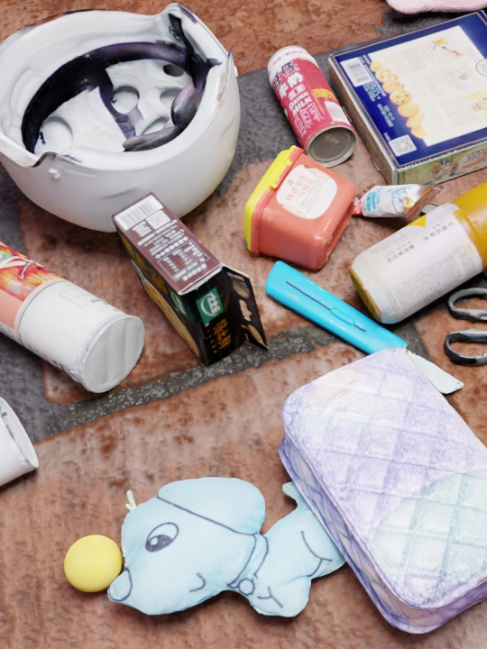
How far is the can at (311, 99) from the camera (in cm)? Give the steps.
Edge pixels: (279, 49), (342, 162)
Physical size ≈ 13.3 cm
Size in pixels = √((342 − 279)² + (162 − 49)²) = 129 px
Focal length ≈ 830 px
Depth = focal length × physical size ÷ size in pixels = 830 × 13.3 ÷ 129 = 85.6 cm
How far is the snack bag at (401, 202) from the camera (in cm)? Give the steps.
Edge pixels: (353, 202), (429, 202)
Physical size ≈ 7.0 cm
Size in pixels = 429 − 353 = 76 px
Depth = focal length × physical size ÷ size in pixels = 830 × 7.0 ÷ 76 = 76.4 cm
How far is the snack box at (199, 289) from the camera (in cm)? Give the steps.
Edge pixels: (140, 198), (267, 349)
Physical size ≈ 16.4 cm
Size in pixels = √((267 − 140)² + (349 − 198)²) = 197 px
Depth = focal length × physical size ÷ size in pixels = 830 × 16.4 ÷ 197 = 69.1 cm
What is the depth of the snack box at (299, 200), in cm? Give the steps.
Edge pixels: (309, 156), (253, 253)
Physical size ≈ 10.2 cm
Size in pixels = √((309 − 253)² + (253 − 156)²) = 112 px
Depth = focal length × physical size ÷ size in pixels = 830 × 10.2 ÷ 112 = 75.6 cm
